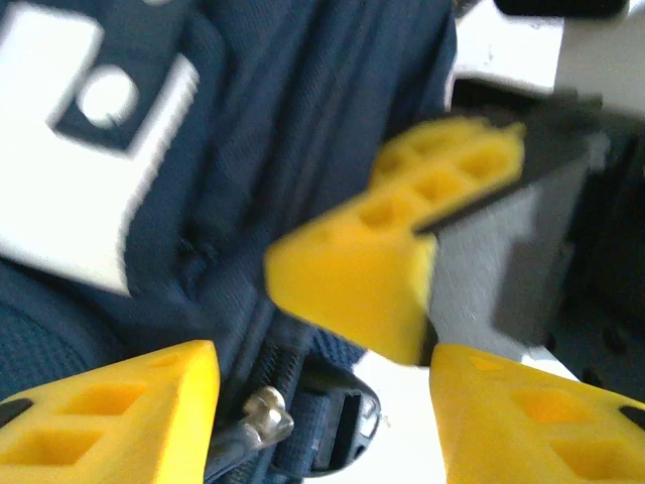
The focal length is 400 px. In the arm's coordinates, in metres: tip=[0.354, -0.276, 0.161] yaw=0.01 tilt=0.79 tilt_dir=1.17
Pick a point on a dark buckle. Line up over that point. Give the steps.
Dark buckle: at (343, 429)
Spot straight below the gripper: (305, 357)
Offset right in the image ≈ 0.017 m
Offset up in the image ≈ -0.022 m
Image right, in the arm's axes = (cos(yaw), sin(yaw)) = (cos(0.01), sin(0.01)) = (1.000, 0.010)
Image up, in the arm's axes = (-sin(yaw), cos(yaw)) = (-0.010, 1.000)
Move = offset right · image right + offset up · image up = 0.017 · (1.000, 0.010) + (-0.022) · (-0.010, 1.000) = (0.017, -0.022) m
Target = tip + move = (0.354, -0.276) + (0.017, -0.022) = (0.371, -0.298) m
Length of the move = √(0.017² + (-0.022)²) = 0.028 m
Lined up already (within 0.02 m)? 0.028 ≥ 0.02, so no
